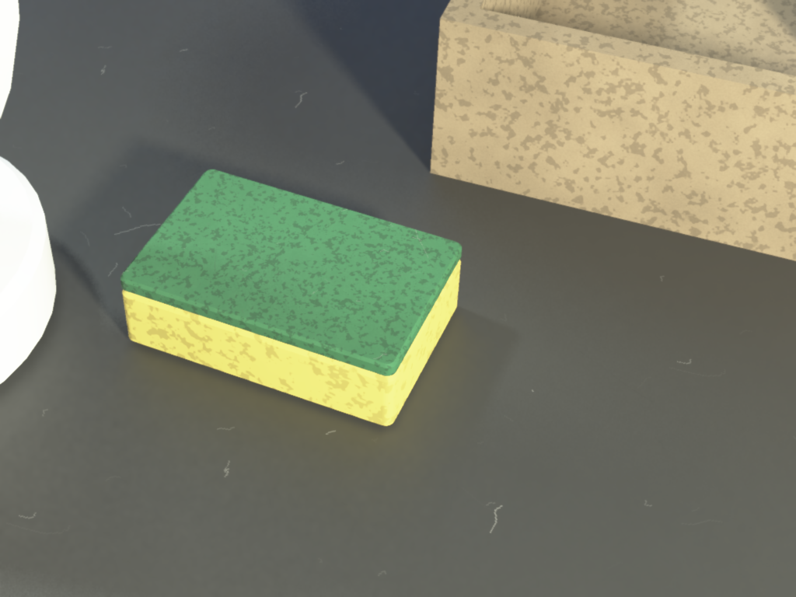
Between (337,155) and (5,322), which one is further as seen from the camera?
(337,155)

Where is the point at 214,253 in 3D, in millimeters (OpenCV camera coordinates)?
(-64, -16, 492)

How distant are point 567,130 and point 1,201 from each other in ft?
0.701

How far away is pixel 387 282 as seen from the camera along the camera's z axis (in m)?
0.484

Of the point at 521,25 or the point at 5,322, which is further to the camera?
the point at 521,25

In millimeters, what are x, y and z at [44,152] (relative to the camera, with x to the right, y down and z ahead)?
(-146, -60, 579)

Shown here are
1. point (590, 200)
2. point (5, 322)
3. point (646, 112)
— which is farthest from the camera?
point (590, 200)

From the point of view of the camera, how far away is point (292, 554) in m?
0.441

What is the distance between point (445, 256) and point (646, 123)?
0.098m

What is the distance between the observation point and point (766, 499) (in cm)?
46.3

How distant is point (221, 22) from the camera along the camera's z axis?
0.651 metres

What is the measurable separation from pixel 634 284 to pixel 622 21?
0.176m

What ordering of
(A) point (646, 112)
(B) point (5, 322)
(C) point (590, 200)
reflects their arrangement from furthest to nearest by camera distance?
(C) point (590, 200) > (A) point (646, 112) > (B) point (5, 322)

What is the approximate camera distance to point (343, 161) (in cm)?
58.1

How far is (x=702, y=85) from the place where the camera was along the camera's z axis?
0.508 m

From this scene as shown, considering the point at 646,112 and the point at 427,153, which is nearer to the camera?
the point at 646,112

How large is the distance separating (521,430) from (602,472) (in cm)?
3.1

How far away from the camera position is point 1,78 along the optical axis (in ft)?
1.500

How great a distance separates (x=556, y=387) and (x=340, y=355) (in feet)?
0.273

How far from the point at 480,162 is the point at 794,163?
123 mm

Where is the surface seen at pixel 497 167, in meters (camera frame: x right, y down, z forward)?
(0.040, -0.053, 0.564)

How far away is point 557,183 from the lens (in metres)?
0.560

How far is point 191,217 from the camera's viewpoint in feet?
1.658
